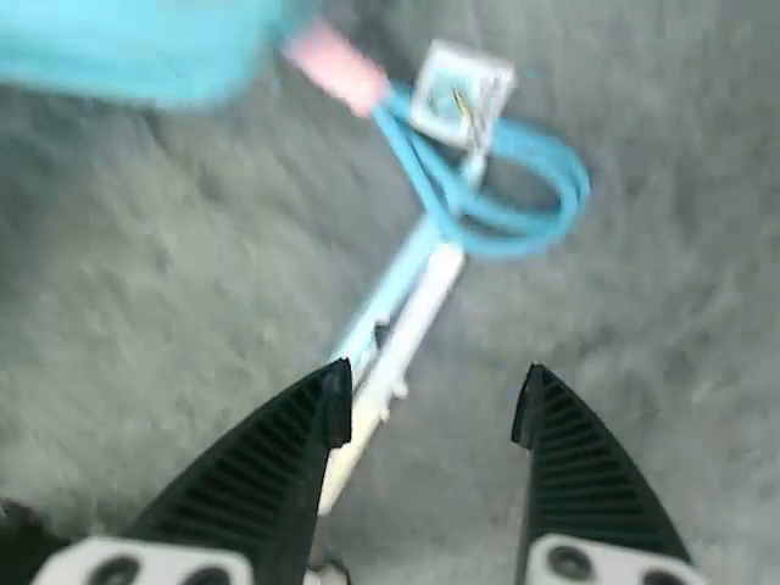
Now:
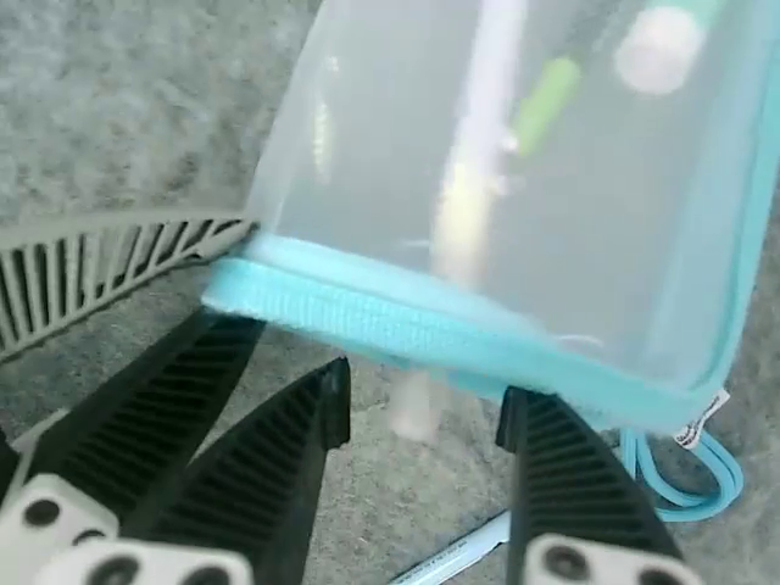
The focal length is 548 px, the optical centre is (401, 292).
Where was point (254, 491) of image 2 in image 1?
on the gripper
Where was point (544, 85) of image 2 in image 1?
out of view
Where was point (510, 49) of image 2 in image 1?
out of view
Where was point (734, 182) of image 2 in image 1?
out of view
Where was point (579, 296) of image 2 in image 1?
out of view
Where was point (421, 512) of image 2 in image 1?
[290, 314]
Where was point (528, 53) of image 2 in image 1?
out of view
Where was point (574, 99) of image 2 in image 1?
out of view
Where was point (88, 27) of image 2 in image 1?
out of view
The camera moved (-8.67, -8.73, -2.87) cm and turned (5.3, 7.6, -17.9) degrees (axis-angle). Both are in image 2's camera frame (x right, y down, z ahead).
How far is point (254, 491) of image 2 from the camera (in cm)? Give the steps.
Same point in image 1: it moves with the camera, so can't triangulate
Depth by eye ≈ 8.8 cm
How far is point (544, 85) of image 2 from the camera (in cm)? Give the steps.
Same point in image 1: out of view, so can't triangulate
Depth by eye ≈ 18.0 cm
